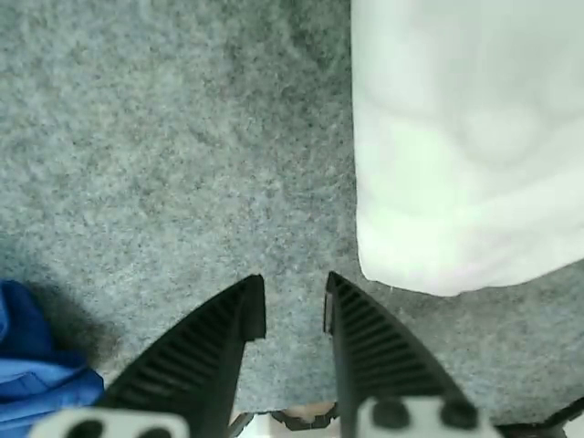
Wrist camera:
The straight-line distance between the white shirt at [465, 137] and the blue shirt at [36, 401] is 19.9 centimetres.
Seen from the camera, the blue shirt at [36, 401] lies at a depth of 17.2 centimetres.
The distance between the lens and the white shirt at [465, 137] is 14.3 centimetres.
Comparing the spot at [99, 199] with the spot at [470, 358], the object at greater depth is the spot at [470, 358].
Along the camera's viewing axis, the spot at [454, 24] is 12.1 centimetres out.
